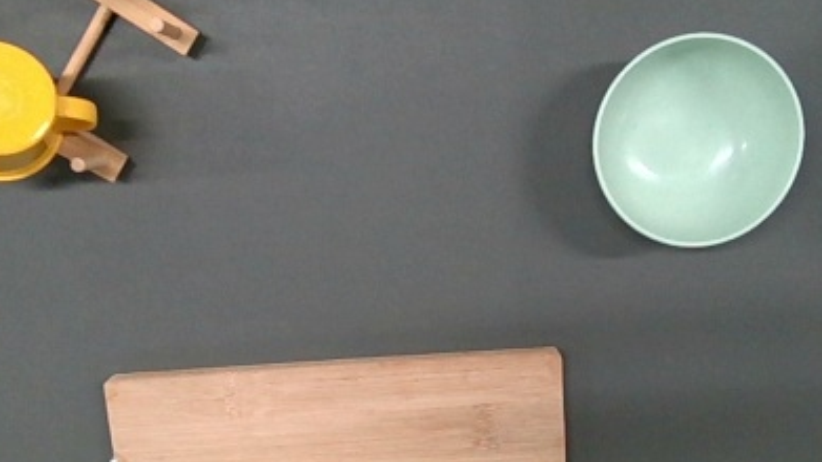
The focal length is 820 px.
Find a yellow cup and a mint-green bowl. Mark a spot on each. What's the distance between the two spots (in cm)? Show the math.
Yellow cup: pixel (1, 118), depth ~ 46.1 cm
Mint-green bowl: pixel (696, 133), depth ~ 55.7 cm
Difference in the image plane ~ 42.9 cm
Depth difference = 55.7 - 46.1 = 9.6 cm
Distance = sqrt(difference in the image plane**2 + depth difference**2) = sqrt(42.9**2 + 9.6**2) = 44.0 cm
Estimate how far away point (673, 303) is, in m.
0.591
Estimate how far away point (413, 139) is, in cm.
56.9
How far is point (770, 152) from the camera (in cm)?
53.4
